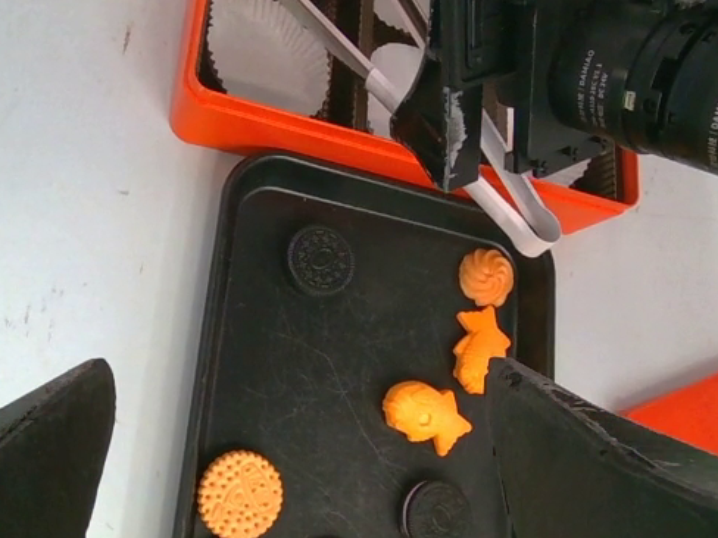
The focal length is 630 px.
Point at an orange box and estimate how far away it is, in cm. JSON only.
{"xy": [268, 128], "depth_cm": 35.9}
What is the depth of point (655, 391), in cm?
48.6
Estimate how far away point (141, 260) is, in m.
0.364
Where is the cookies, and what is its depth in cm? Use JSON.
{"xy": [240, 496], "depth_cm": 34.6}
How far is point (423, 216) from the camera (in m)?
0.433
